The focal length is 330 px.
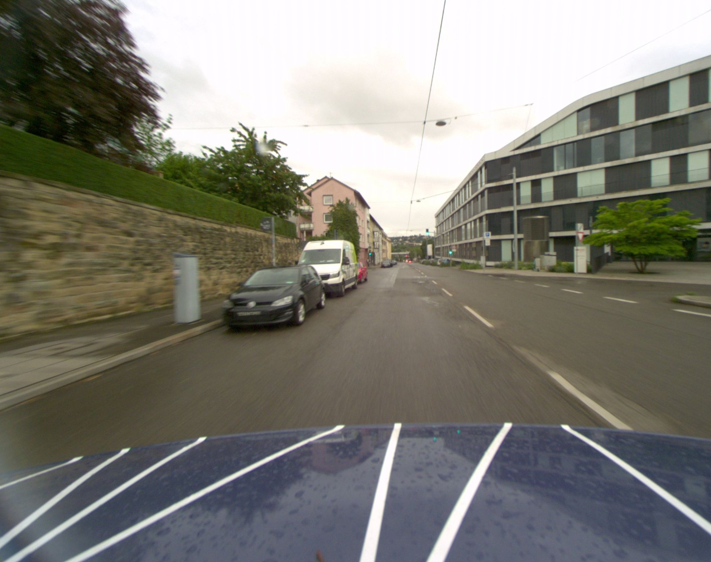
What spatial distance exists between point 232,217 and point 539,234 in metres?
28.7

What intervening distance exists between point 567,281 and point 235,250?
20196 mm

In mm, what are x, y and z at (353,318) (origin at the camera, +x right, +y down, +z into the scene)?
(36, 1054, 9588)

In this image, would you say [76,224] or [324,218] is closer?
[76,224]

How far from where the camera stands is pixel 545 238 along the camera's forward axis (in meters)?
30.8

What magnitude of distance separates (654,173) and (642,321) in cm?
3192

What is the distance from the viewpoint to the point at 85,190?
362 inches

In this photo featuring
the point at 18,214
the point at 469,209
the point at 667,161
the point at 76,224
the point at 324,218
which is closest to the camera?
the point at 18,214

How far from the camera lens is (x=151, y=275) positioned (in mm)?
10611

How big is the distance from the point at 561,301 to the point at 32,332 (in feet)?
49.4

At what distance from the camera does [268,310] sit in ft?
24.4

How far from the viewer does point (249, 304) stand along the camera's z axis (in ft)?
24.4

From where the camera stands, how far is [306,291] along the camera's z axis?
29.0 feet

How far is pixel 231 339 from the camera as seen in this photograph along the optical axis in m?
7.94

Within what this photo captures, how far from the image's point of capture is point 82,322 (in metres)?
8.53

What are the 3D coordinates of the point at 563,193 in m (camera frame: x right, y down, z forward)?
(24.57, -10.25, 34.80)

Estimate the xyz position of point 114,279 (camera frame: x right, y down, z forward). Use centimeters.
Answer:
(-610, -8, 938)

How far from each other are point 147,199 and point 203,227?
2.50m

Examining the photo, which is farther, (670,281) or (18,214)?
(670,281)

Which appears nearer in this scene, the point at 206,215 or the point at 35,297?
the point at 35,297

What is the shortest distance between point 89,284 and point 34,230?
155cm

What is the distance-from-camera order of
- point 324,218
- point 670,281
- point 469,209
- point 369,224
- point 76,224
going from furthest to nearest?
1. point 369,224
2. point 469,209
3. point 324,218
4. point 670,281
5. point 76,224

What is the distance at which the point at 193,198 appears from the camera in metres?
13.3
